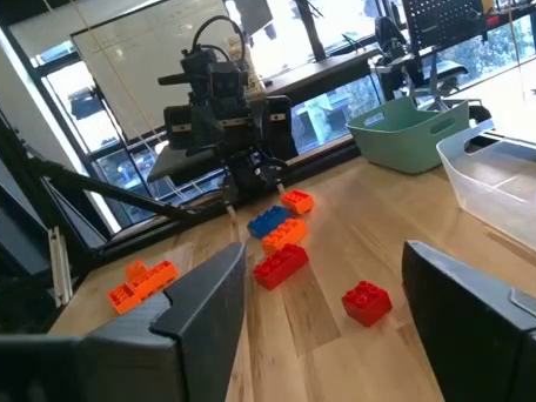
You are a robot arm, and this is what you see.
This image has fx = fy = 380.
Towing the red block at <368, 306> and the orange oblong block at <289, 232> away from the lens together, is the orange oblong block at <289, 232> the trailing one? no
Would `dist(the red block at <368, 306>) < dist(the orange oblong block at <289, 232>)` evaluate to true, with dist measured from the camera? yes
